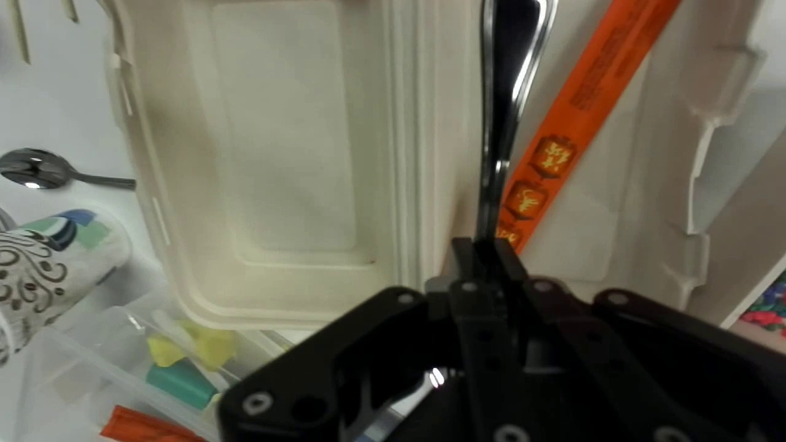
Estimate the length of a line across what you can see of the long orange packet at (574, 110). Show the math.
Real span ≈ 2.8 cm
Edges: (556, 99), (601, 127)
Span in pixels = √((601 − 556)² + (127 − 99)²) = 53 px
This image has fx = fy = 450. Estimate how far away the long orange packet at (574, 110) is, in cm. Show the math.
Depth = focal length × real span ÷ span in pixels = 450 × 2.8 ÷ 53 = 23.8 cm
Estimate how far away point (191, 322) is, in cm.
37.3
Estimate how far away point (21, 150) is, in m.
0.361
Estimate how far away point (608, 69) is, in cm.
21.8
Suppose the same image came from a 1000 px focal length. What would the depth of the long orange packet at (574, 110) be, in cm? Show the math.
Depth = focal length × real span ÷ span in pixels = 1000 × 2.8 ÷ 53 = 52.8 cm
